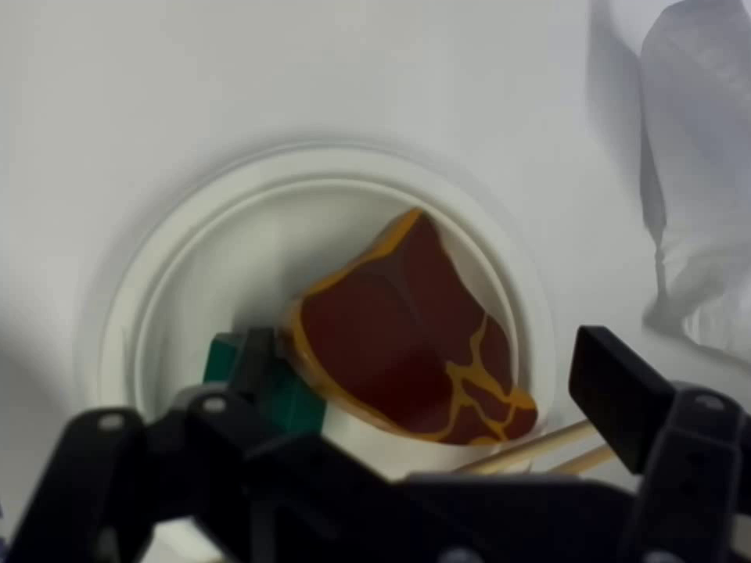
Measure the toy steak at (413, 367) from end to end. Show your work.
Real size ≈ 6.9 cm
Edge pixels: (347, 266), (465, 446)
Apparent size = √((465 − 347)² + (446 − 266)²) = 215 px
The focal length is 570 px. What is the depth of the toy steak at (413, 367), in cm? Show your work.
Depth = focal length × real size / apparent size = 570 × 6.9 / 215 = 18.3 cm
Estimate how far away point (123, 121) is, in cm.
19.3
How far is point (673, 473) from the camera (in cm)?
8.8
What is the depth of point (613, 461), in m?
0.225
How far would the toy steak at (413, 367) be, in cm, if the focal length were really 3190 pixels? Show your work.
Depth = focal length × real size / apparent size = 3190 × 6.9 / 215 = 102.4 cm
